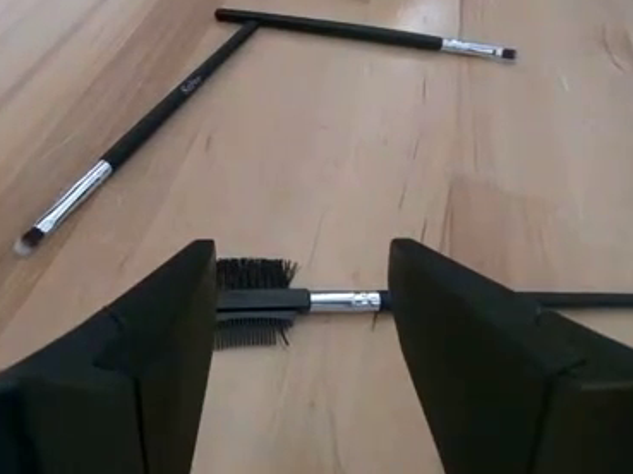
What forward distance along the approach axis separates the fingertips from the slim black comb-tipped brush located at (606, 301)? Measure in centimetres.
5.4 cm.
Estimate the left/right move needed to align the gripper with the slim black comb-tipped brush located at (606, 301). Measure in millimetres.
100 mm to the right.
